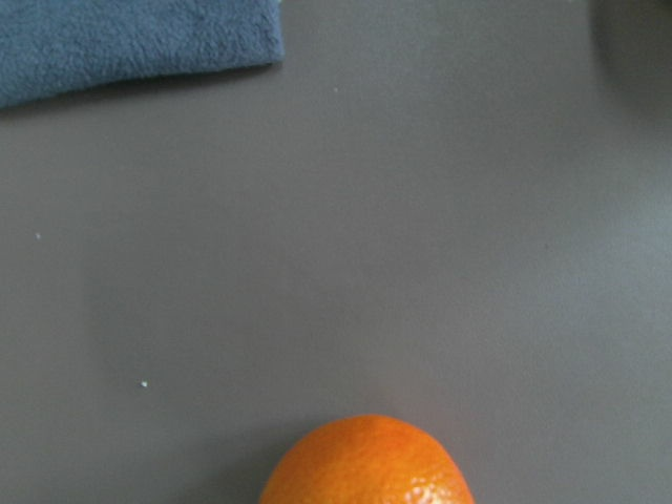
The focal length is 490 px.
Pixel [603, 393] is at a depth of 0.18 meters.
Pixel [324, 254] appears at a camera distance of 0.18 meters.
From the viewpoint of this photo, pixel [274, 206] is 0.18 meters away.
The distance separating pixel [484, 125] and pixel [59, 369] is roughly 0.18 meters.
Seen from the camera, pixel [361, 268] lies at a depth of 0.18 meters.
